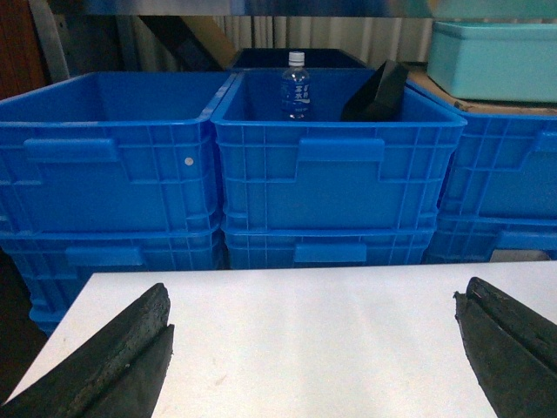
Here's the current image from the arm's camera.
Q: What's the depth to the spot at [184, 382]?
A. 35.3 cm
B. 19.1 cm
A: A
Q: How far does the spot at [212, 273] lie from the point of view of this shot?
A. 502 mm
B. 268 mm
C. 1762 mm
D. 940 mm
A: A
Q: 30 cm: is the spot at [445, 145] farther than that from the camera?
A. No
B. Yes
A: B
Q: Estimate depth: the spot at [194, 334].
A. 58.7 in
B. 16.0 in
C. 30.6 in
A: B
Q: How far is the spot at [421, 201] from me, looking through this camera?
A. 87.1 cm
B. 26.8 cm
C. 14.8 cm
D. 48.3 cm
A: D
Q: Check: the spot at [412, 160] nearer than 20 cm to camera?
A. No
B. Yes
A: A
